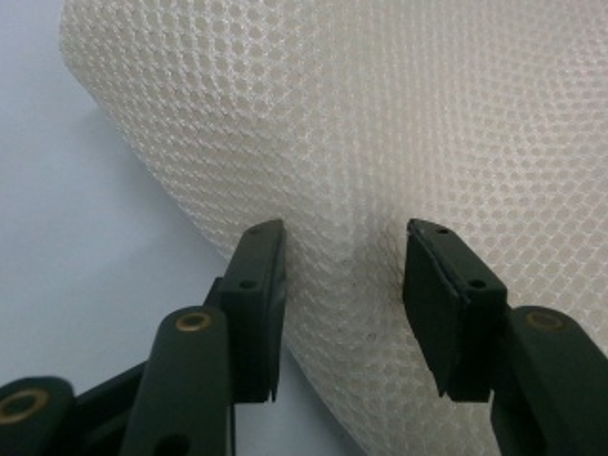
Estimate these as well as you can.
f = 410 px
**How far back from the lens is the surface at (247, 37)?
[A] 10 centimeters [B] 20 centimeters [C] 14 centimeters [D] 7 centimeters**
[A]

**Compute the depth of the surface at (394, 297) in camera coordinates.
[A] 10 centimeters [B] 17 centimeters**
[A]

**Distance, the surface at (506, 261) to the surface at (247, 37)?
[A] 22 centimeters [B] 11 centimeters**
[B]

**How far is the surface at (436, 420) from the surface at (325, 82)?
[A] 31 centimeters [B] 10 centimeters [C] 17 centimeters [D] 56 centimeters**
[B]

**How far into the scene is the surface at (506, 261), counting from the camera?
[A] 6 centimeters [B] 14 centimeters**
[B]

**Looking at this photo, what's the depth of the surface at (266, 56)?
[A] 3 centimeters [B] 10 centimeters [C] 5 centimeters [D] 20 centimeters**
[B]

